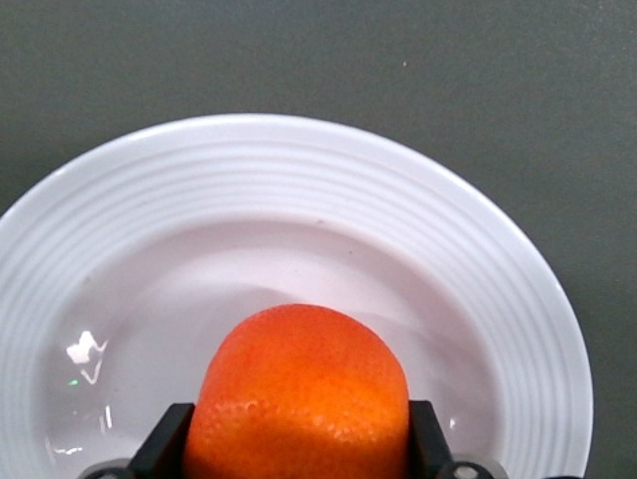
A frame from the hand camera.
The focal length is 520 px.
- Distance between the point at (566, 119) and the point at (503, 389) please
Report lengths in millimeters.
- 98 mm or so.
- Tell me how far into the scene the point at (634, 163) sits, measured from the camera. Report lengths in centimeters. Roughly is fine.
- It's roughly 18 cm from the lens.
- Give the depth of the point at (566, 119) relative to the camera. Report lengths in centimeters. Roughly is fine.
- It's about 18 cm away.
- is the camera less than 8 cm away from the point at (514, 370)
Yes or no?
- No
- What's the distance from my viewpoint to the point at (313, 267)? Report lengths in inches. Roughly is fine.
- The point at (313, 267) sits about 7 in away.
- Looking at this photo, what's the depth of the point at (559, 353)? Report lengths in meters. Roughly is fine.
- The point at (559, 353) sits about 0.18 m away.
